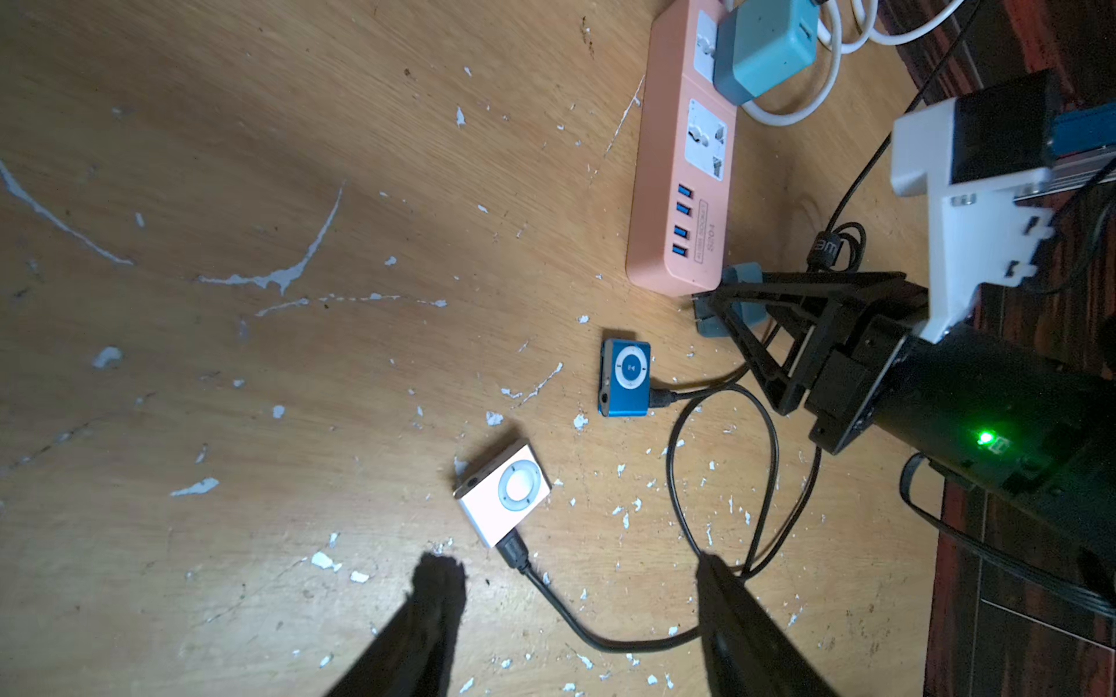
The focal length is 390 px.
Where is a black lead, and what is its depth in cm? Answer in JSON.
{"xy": [600, 643], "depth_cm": 22.6}
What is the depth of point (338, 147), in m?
0.15
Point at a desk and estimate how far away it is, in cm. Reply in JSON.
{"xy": [240, 180], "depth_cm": 13.8}
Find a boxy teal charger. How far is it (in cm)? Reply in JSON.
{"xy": [765, 50], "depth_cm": 20.4}
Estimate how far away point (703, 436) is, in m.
0.27
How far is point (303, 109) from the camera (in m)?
0.15
